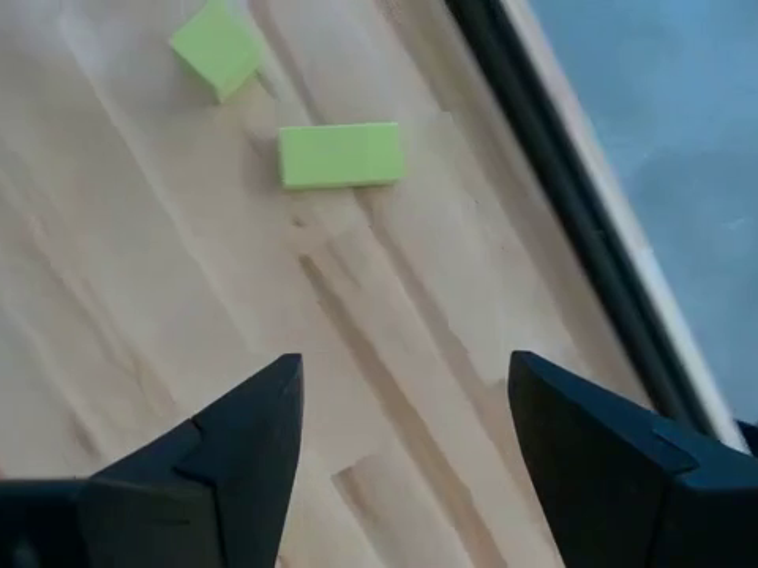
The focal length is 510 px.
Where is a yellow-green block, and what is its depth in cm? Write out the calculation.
Location: (345, 155)
Opposite edges: (281, 158), (401, 153)
Size in the image = sqrt((401 - 281)**2 + (158 - 153)**2) = 120 px
Actual size ~ 6.1 cm
Distance from the camera = focal length * actual size / size in the image = 510 * 6.1 / 120 = 25.9 cm
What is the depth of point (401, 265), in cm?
28.4
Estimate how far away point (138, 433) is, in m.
0.262
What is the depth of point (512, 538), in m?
0.301
